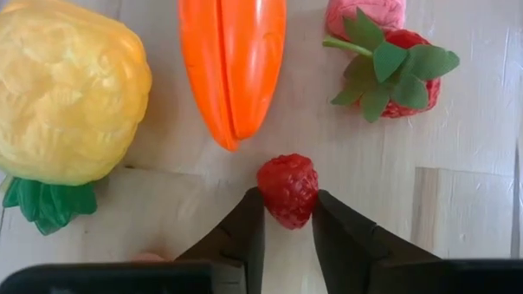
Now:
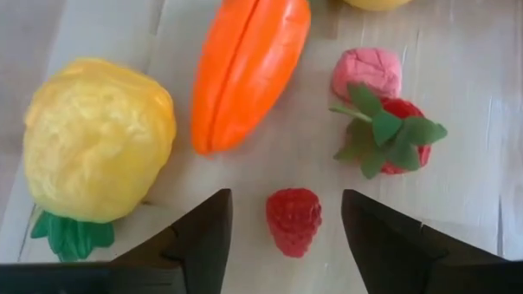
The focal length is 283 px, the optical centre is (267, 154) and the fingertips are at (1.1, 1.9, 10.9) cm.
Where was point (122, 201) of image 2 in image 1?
[95, 160]
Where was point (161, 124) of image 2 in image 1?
[128, 67]
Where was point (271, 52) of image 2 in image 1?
out of view
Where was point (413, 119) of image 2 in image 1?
[419, 48]
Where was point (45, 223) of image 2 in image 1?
[15, 190]
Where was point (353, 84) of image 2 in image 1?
[350, 15]
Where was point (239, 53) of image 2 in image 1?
out of view
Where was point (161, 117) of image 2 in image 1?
[127, 59]
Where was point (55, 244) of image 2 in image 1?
[29, 211]
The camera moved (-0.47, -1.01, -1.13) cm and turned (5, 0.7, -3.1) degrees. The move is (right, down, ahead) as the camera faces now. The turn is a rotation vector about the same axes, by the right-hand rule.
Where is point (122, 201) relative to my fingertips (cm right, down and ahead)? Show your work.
In image 1: (95, 160)
Lens distortion: small
Corrected for the turn = (95, 160) rotated by (-5, -0.7, 3.1) degrees = (89, 175)
Shift in x = 89 - 122 = -33 px
Pixels from centre = 89 - 267 = -178 px
Depth = (focal length * move right - pixels from centre * move ahead) / shift = (283 * (-0.47) - (-178) * (-1.13)) / (-33) = (-133.01 - 201.14) / (-33) = -334.15 / (-33) = 10.1 cm
Right of the camera = (x - centre x) * depth / focal length = (122 - 267) * 10.1 / 283 = -5.2 cm
Down from the camera = (y - centre y) * depth / focal length = (201 - 154) * 10.1 / 283 = 1.7 cm
From the fingertips = (right, down, depth) - fingertips = (-5.2, 1.7, 10.1) - (1.1, 1.9, 10.9) = (-6.3, -0.2, -0.8) cm
Between the fingers? no
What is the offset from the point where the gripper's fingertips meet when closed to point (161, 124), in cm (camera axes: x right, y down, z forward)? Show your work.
In image 1: (128, 67)
Lens distortion: small
Corrected for the turn = (128, 67) rotated by (-5, -0.7, 3.1) degrees = (131, 86)
Shift in y = 86 - 124 = -38 px
Pixels from centre = 86 - 154 = -68 px
Depth = (focal length * move down - pixels from centre * move ahead) / shift = (283 * (-1.01) - (-68) * (-1.13)) / (-38) = (-285.83 - 76.84) / (-38) = -362.67 / (-38) = 9.5 cm
Right of the camera = (x - centre x) * depth / focal length = (161 - 267) * 9.5 / 283 = -3.6 cm
Down from the camera = (y - centre y) * depth / focal length = (124 - 154) * 9.5 / 283 = -1.0 cm
From the fingertips = (right, down, depth) - fingertips = (-3.6, -1.0, 9.5) - (1.1, 1.9, 10.9) = (-4.7, -2.9, -1.4) cm
Between the fingers? no
